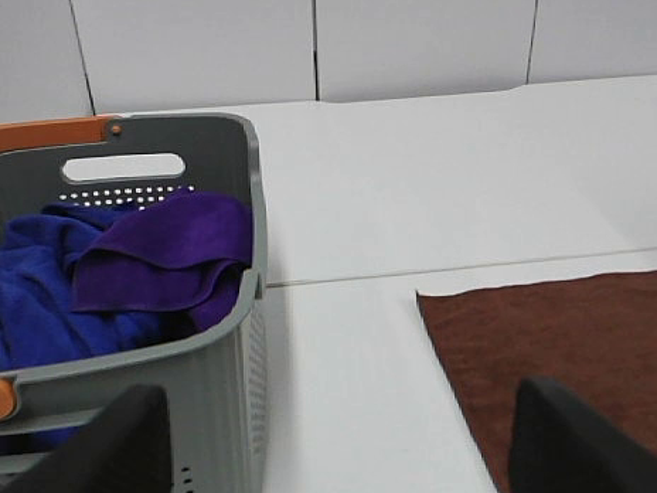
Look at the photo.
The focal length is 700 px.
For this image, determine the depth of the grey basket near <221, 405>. About 39.6 centimeters
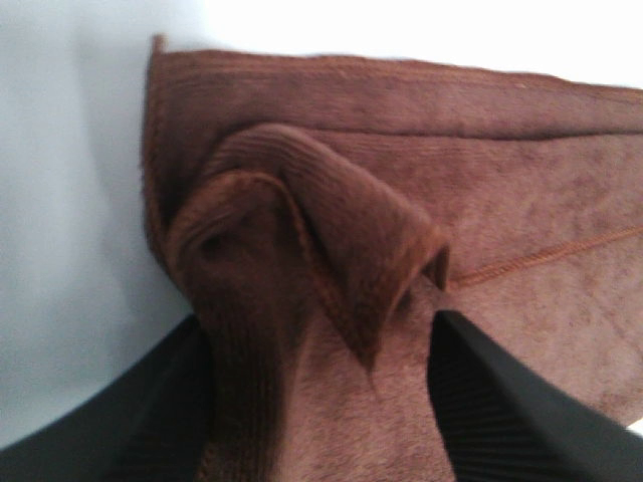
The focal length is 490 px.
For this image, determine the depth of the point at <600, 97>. About 19.7 centimeters
